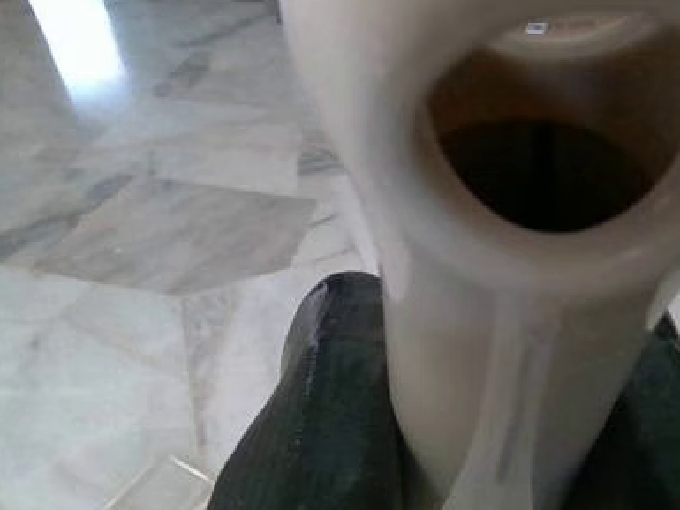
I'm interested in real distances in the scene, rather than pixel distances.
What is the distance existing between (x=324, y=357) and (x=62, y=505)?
3.186ft

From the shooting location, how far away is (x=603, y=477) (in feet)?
0.215

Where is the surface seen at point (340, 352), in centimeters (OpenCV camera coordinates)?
(0.0, 1.0, 7.3)

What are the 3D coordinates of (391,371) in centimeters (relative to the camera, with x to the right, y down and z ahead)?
(0.5, 1.1, 6.7)

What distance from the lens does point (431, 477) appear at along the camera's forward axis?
71mm

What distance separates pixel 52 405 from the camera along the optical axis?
41.53 inches

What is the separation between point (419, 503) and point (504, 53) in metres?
0.046

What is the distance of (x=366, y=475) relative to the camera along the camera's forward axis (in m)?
0.061

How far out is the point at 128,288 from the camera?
1.227m

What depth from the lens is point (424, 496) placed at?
0.074m

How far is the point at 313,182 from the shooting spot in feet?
4.616

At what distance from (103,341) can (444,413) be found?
3.749 ft

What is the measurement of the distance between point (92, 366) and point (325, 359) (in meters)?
1.101

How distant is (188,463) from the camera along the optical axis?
3.132ft

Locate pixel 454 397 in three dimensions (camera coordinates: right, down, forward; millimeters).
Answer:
(10, 12, 60)

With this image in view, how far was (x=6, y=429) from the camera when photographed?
1.032 meters

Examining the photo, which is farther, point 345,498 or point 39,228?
point 39,228

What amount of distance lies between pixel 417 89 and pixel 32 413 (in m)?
1.104

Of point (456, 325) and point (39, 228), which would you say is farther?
point (39, 228)

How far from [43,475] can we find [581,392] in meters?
1.030
